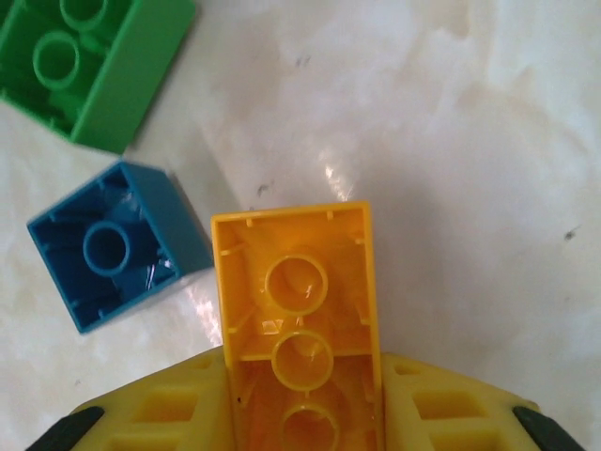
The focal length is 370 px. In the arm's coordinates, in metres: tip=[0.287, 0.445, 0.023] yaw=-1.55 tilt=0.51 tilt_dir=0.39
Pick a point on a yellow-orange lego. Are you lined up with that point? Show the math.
Yellow-orange lego: pixel (299, 301)
Where the gripper would land: (303, 369)
Gap right in the picture ≈ 0.001 m
Gap up in the picture ≈ 0.019 m
Picture right, in the arm's axes = (cos(yaw), sin(yaw)) = (cos(-1.55), sin(-1.55)) = (0.021, -1.000)
Picture up, in the arm's axes = (-sin(yaw), cos(yaw)) = (1.000, 0.021)
Move = gap right × picture right + gap up × picture up = 0.001 × (0.021, -1.000) + 0.019 × (1.000, 0.021) = (0.019, -0.001) m
Target = tip + move = (0.287, 0.445) + (0.019, -0.001) = (0.306, 0.444) m
Distance to move = √(0.019² + (-0.001)²) = 0.019 m
Lined up (within 0.02 m)? 0.019 < 0.02, so yes
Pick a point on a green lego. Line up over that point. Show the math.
Green lego: pixel (89, 66)
Where the gripper would land: (303, 369)
Gap right in the picture ≈ -0.053 m
Gap up in the picture ≈ 0.077 m
Picture right, in the arm's axes = (cos(yaw), sin(yaw)) = (cos(-1.55), sin(-1.55)) = (0.021, -1.000)
Picture up, in the arm's axes = (-sin(yaw), cos(yaw)) = (1.000, 0.021)
Move = gap right × picture right + gap up × picture up = -0.053 × (0.021, -1.000) + 0.077 × (1.000, 0.021) = (0.076, 0.055) m
Target = tip + move = (0.287, 0.445) + (0.076, 0.055) = (0.363, 0.500) m
Distance to move = √(0.076² + 0.055²) = 0.094 m
Lined up already (within 0.02 m)? 0.094 ≥ 0.02, so no
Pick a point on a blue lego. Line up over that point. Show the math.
Blue lego: pixel (113, 244)
Where the gripper would land: (303, 369)
Gap right in the picture ≈ -0.050 m
Gap up in the picture ≈ 0.031 m
Picture right, in the arm's axes = (cos(yaw), sin(yaw)) = (cos(-1.55), sin(-1.55)) = (0.021, -1.000)
Picture up, in the arm's axes = (-sin(yaw), cos(yaw)) = (1.000, 0.021)
Move = gap right × picture right + gap up × picture up = -0.050 × (0.021, -1.000) + 0.031 × (1.000, 0.021) = (0.030, 0.051) m
Target = tip + move = (0.287, 0.445) + (0.030, 0.051) = (0.317, 0.496) m
Distance to move = √(0.030² + 0.051²) = 0.059 m
Lined up already (within 0.02 m)? 0.059 ≥ 0.02, so no
